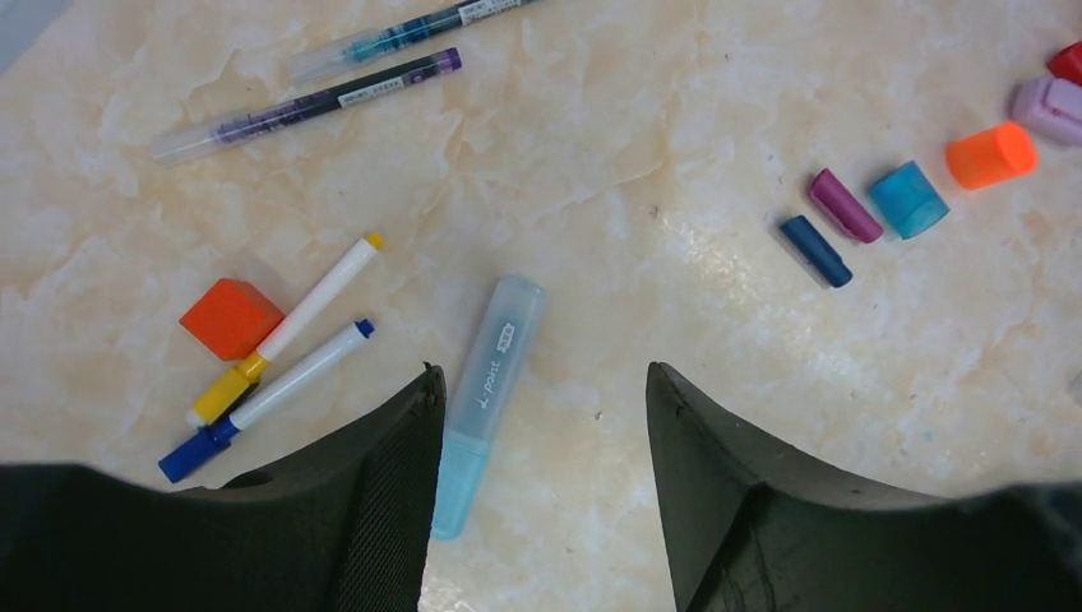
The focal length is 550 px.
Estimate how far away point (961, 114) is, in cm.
28.3
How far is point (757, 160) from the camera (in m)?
0.272
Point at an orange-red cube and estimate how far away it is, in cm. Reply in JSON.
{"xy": [235, 318], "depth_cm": 22.3}
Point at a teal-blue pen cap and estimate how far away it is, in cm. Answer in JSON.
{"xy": [463, 459], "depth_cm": 23.6}
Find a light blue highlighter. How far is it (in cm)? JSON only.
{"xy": [502, 344], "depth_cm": 24.3}
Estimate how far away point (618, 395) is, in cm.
26.1
